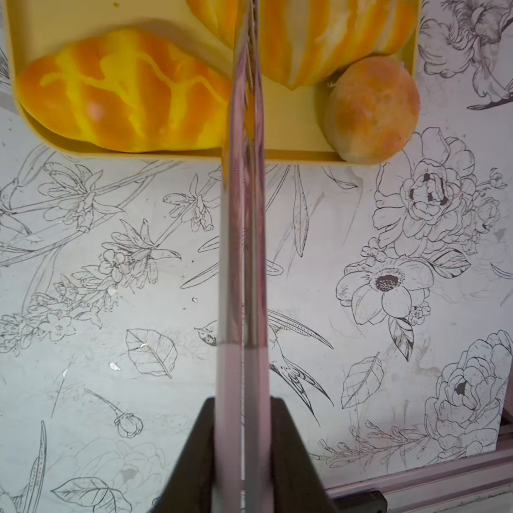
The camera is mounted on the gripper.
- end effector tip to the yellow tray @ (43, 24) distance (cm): 22.7
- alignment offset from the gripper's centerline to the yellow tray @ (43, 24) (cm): 12.2 left, 12.4 up
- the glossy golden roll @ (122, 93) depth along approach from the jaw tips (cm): 11.1
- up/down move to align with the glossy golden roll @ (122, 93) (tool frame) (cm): 9.0 up
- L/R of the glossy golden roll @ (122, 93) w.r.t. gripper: left
